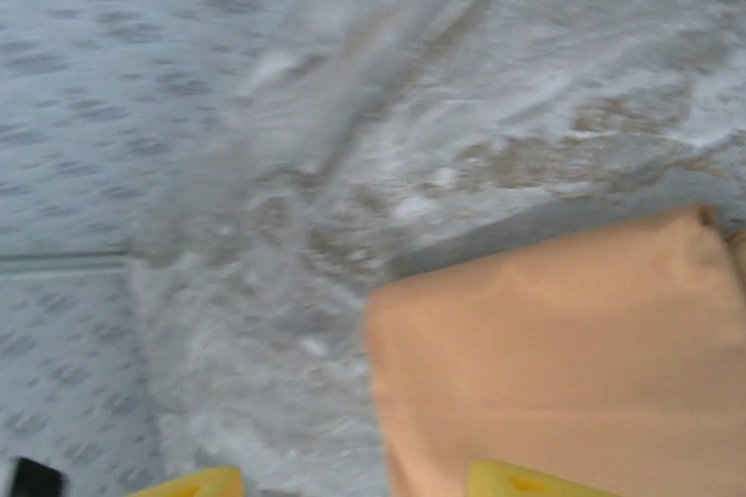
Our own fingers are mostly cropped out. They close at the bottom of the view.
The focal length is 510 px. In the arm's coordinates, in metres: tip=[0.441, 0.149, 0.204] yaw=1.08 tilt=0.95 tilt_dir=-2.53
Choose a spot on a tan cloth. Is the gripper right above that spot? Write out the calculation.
Tan cloth: pixel (586, 358)
Where the gripper would land: (680, 362)
Error right in the picture ≈ -0.035 m
Error up in the picture ≈ -0.003 m
Picture right, in the arm's axes = (cos(yaw), sin(yaw)) = (cos(1.08), sin(1.08)) = (0.471, 0.882)
Picture up, in the arm's axes = (-sin(yaw), cos(yaw)) = (-0.882, 0.471)
Move = error right × picture right + error up × picture up = -0.035 × (0.471, 0.882) + (-0.003) × (-0.882, 0.471) = (-0.014, -0.032) m
Target = tip + move = (0.441, 0.149) + (-0.014, -0.032) = (0.427, 0.117) m
Distance to move = √((-0.014)² + (-0.032)²) = 0.035 m
Lined up (within 0.02 m)? 0.035 ≥ 0.02, so no
